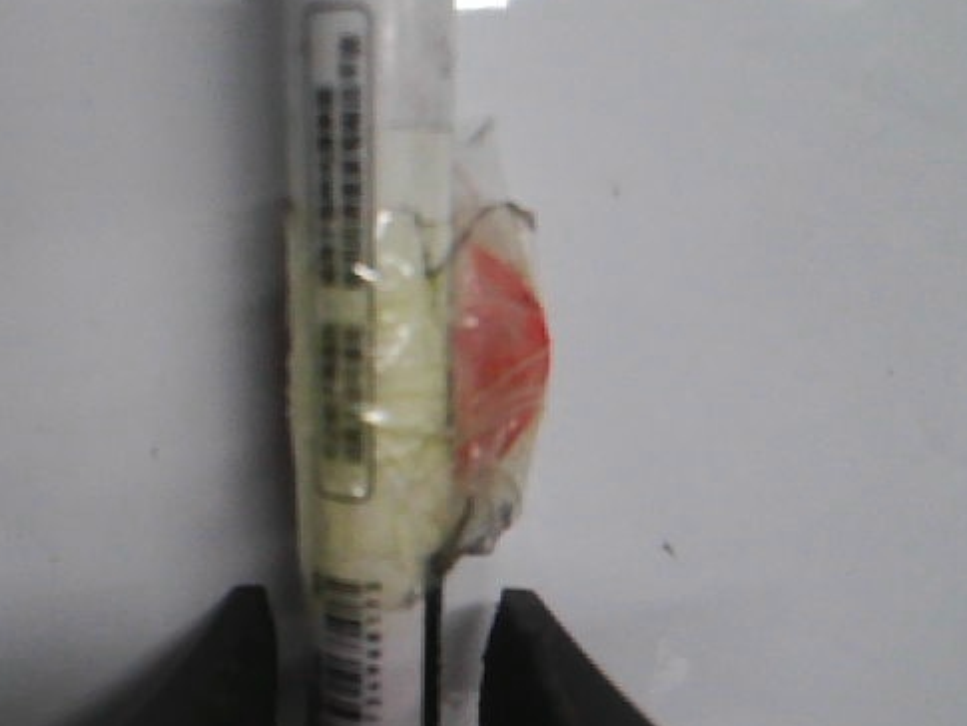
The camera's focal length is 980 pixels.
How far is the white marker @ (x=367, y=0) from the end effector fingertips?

7.4 cm

